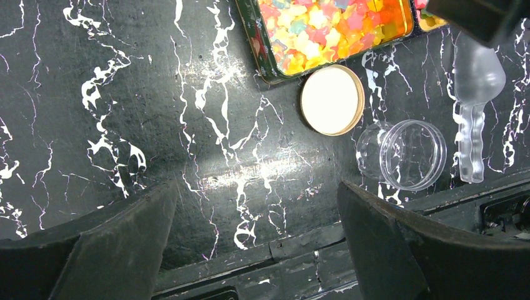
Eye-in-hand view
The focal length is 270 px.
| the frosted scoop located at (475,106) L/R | right |
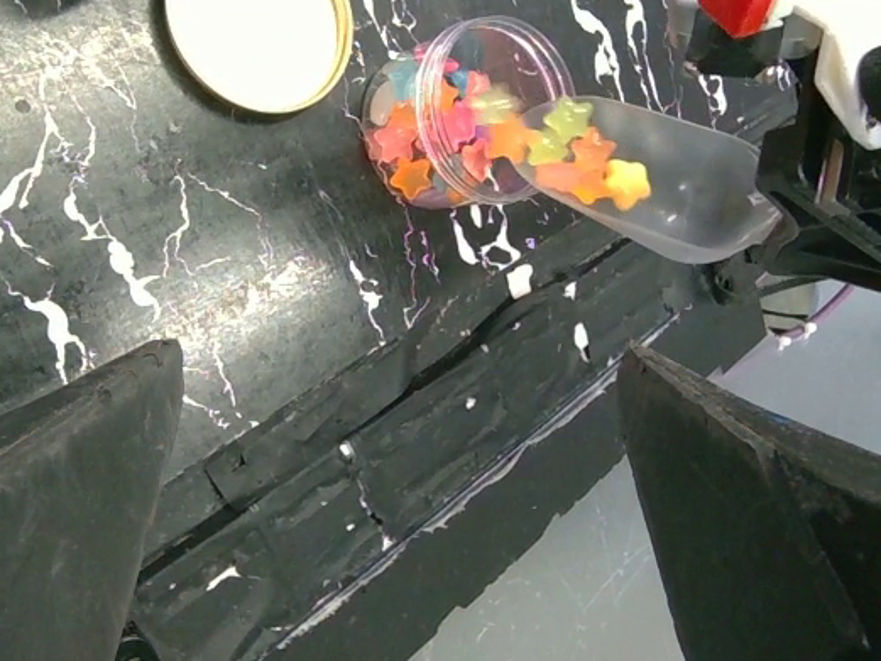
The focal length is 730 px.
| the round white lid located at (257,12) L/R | left |
